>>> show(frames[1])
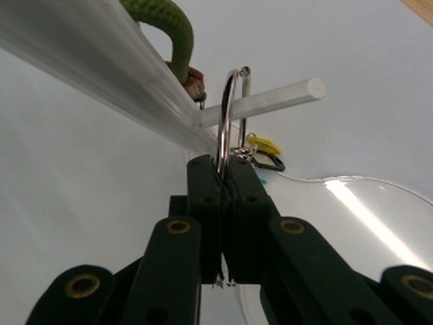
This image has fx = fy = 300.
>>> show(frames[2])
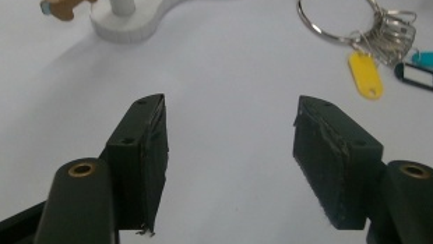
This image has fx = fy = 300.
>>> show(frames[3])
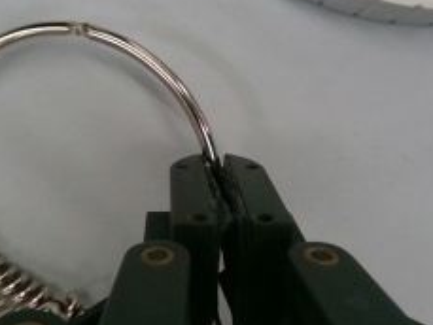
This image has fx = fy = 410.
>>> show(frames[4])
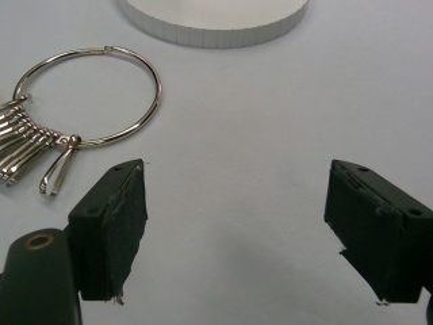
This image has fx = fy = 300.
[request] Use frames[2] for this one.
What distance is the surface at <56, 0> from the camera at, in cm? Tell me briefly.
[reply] That's 21.4cm.
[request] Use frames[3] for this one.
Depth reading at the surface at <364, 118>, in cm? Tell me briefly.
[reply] About 12.2cm.
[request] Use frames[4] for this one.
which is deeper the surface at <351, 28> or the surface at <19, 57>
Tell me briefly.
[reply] The surface at <351, 28> sits farther back.
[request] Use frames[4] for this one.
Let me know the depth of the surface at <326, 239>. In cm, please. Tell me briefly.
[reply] Estimated at 14.7cm.
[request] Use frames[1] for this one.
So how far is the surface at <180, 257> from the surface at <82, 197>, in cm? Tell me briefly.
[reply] About 25.4cm apart.
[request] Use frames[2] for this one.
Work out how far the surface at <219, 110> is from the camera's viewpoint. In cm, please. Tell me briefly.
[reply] I'd estimate 23.8cm.
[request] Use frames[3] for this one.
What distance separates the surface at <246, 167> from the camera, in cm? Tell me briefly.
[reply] About 9.7cm from the camera.
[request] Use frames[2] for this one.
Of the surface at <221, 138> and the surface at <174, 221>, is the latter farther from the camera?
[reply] No
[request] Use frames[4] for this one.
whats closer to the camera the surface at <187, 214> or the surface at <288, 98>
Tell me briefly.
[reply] The surface at <187, 214> is nearer.
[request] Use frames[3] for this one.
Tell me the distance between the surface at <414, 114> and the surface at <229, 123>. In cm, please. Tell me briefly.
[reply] Looks like 5.2cm.
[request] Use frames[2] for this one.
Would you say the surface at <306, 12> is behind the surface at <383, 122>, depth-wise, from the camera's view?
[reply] Yes
